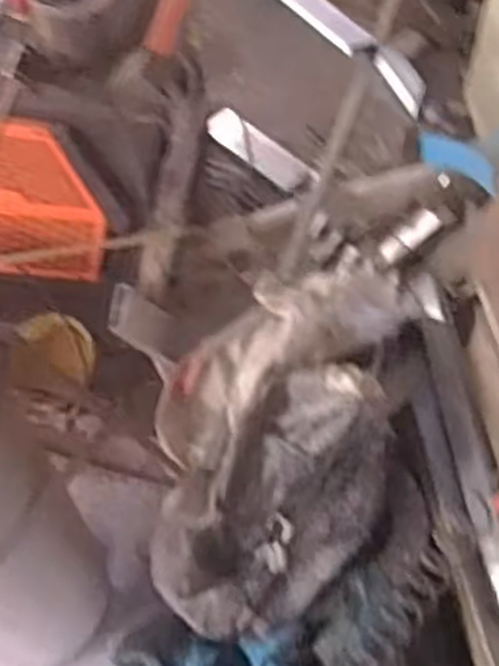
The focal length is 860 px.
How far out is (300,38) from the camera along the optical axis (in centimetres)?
204.8

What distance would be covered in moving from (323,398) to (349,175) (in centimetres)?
85.2

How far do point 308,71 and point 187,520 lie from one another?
115.9 centimetres

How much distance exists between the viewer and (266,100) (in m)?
2.113

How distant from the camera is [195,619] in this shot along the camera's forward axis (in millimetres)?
1492

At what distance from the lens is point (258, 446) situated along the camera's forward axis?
135.8cm

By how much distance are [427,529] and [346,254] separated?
2.031 feet

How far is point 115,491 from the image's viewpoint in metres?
1.685

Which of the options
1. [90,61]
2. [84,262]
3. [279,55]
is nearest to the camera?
[90,61]

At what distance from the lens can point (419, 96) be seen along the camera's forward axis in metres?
2.114

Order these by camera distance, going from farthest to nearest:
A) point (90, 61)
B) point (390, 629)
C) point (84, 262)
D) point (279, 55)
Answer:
point (279, 55) → point (84, 262) → point (390, 629) → point (90, 61)

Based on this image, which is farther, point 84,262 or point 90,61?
point 84,262

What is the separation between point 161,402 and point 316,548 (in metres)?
0.387

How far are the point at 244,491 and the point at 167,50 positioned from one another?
673mm

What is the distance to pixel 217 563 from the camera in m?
1.422

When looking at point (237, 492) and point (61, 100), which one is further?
point (237, 492)

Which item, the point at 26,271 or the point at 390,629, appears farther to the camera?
the point at 26,271

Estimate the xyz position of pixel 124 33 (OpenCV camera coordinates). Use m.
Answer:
(-0.181, -0.431, 1.226)

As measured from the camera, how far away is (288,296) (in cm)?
141.7

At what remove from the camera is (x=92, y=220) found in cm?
144.0

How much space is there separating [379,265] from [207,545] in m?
0.701

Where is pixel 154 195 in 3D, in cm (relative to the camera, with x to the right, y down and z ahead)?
(-15.1, -22.3, 139.7)

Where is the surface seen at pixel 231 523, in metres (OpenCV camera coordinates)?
(-0.023, 0.284, 1.389)
